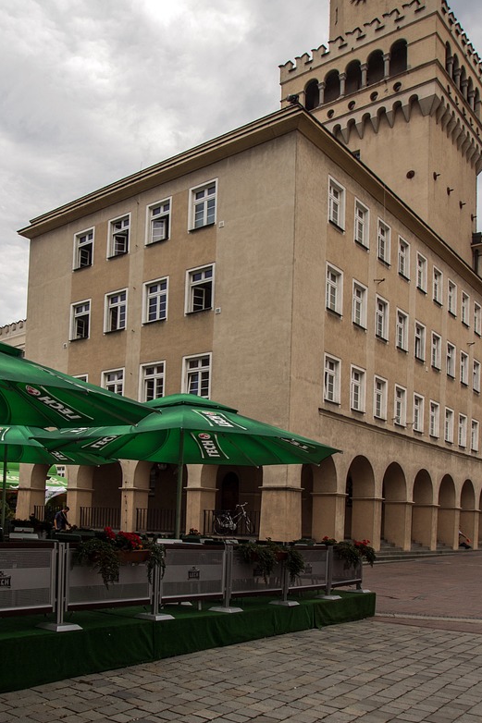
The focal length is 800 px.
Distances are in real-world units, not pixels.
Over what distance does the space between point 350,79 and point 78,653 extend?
3900cm

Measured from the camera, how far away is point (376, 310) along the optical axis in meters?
29.4

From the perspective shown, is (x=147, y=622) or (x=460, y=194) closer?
(x=147, y=622)

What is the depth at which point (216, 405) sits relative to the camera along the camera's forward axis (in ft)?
37.2

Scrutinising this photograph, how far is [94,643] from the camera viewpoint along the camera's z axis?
7403 mm

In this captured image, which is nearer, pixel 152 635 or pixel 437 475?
pixel 152 635

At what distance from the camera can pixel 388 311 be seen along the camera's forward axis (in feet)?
99.5

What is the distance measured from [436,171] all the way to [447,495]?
50.9 feet

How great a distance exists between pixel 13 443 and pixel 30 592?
21.3 feet

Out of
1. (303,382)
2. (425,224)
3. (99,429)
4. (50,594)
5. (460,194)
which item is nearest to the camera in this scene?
(50,594)

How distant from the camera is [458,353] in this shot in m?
38.1

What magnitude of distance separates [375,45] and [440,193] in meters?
8.35

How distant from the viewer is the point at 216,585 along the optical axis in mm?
9751

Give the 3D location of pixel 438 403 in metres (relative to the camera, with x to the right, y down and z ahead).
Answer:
(8.58, 1.79, 35.05)

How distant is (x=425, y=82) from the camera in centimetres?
3789

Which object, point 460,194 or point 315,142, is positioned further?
point 460,194

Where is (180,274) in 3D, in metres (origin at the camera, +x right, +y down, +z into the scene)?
(-2.10, -3.06, 27.62)

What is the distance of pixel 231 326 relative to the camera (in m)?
25.4

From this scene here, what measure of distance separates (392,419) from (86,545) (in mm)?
23453

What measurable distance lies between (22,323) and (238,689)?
5140 centimetres

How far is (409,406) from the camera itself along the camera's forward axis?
104 ft

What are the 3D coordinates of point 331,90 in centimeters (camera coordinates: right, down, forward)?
(491, -1471, 4241)

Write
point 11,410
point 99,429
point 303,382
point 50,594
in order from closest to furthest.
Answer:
point 50,594, point 11,410, point 99,429, point 303,382
